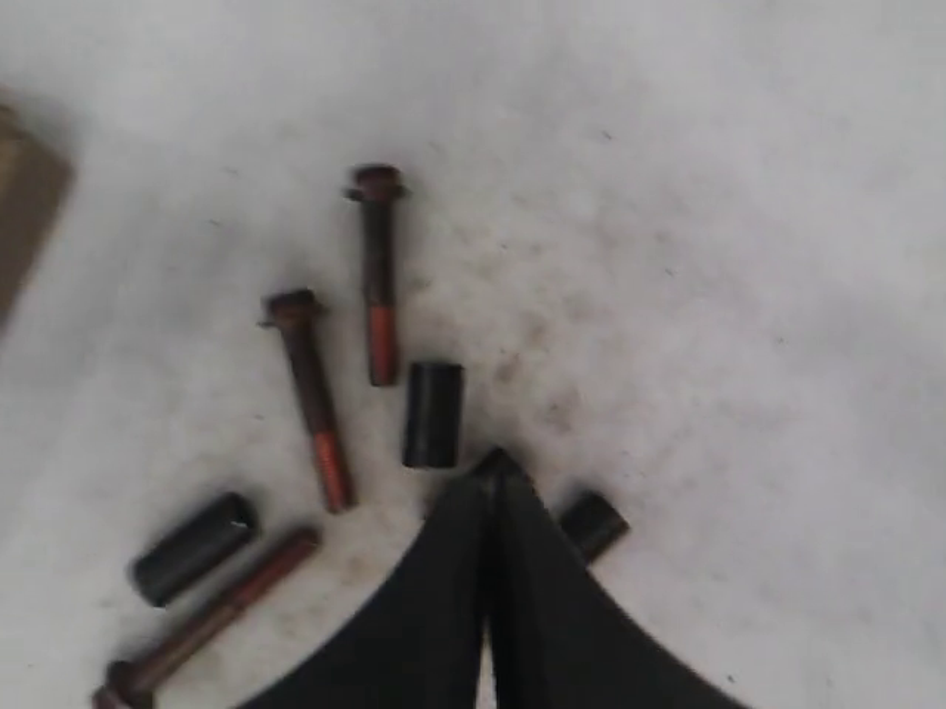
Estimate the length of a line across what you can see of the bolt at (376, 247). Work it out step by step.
Actual size ≈ 7.1 cm
Endpoints: (376, 164), (376, 386)
Apparent size = 386 - 164 = 222 px
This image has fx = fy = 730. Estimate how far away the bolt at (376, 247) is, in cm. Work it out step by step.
Distance = focal length · actual size / apparent size = 730 · 7.1 / 222 = 23.3 cm
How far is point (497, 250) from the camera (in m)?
0.247
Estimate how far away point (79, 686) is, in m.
0.221
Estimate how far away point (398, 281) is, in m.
0.243
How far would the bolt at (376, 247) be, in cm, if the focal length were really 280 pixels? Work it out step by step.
Distance = focal length · actual size / apparent size = 280 · 7.1 / 222 = 9.0 cm
